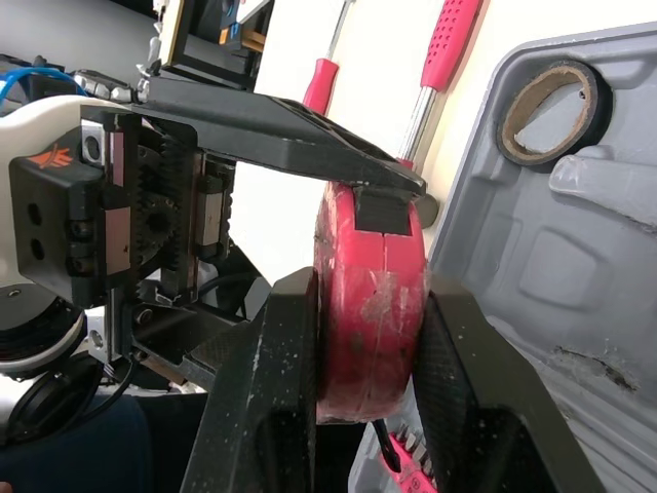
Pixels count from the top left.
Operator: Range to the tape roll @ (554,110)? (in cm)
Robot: Maybe 16 centimeters.
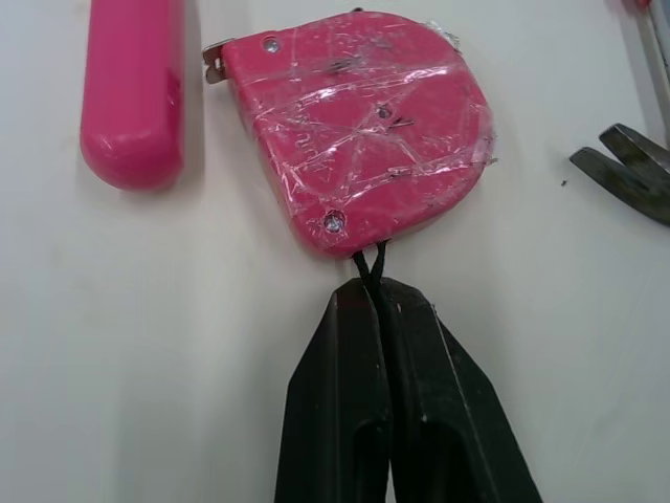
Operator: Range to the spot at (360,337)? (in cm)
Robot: Maybe 7 centimeters.
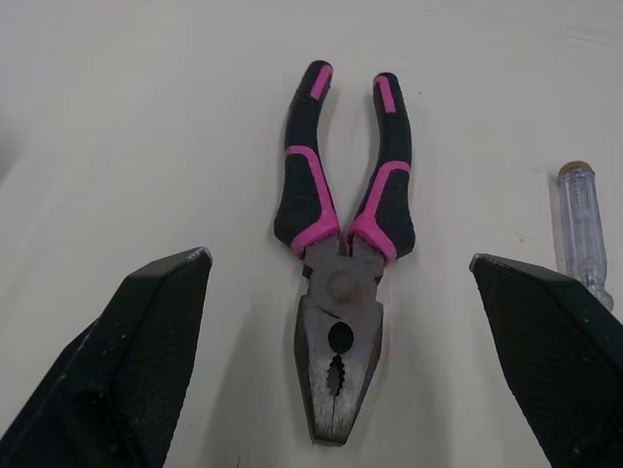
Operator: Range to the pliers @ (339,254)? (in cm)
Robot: Maybe 13 centimeters.
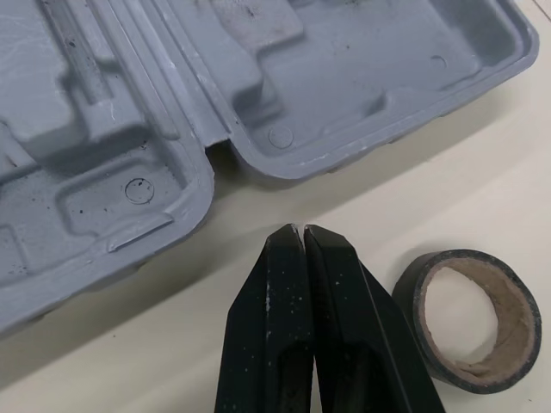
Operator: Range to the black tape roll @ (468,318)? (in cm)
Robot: Maybe 11 centimeters.
